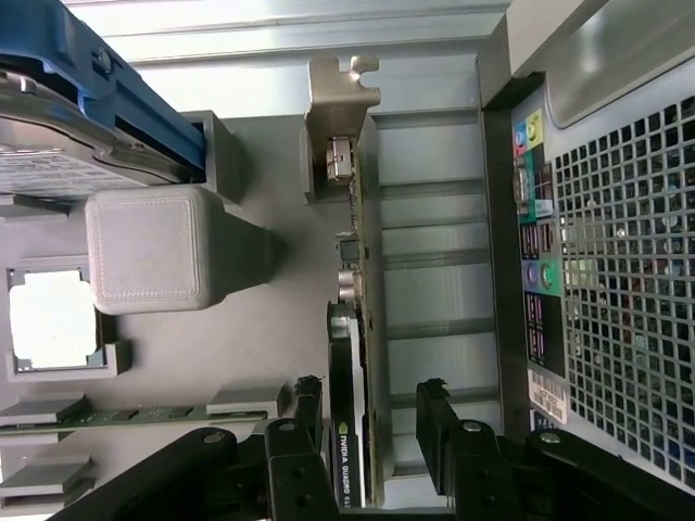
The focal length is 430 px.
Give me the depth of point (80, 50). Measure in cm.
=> Depth: 9.9 centimeters.
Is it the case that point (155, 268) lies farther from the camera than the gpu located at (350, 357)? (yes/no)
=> no
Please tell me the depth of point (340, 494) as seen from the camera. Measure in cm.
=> About 16.5 centimeters.
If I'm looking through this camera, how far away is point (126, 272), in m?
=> About 0.095 meters.
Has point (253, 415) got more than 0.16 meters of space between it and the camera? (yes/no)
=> yes
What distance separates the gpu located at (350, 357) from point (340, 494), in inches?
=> Best guess: 2.2 inches.
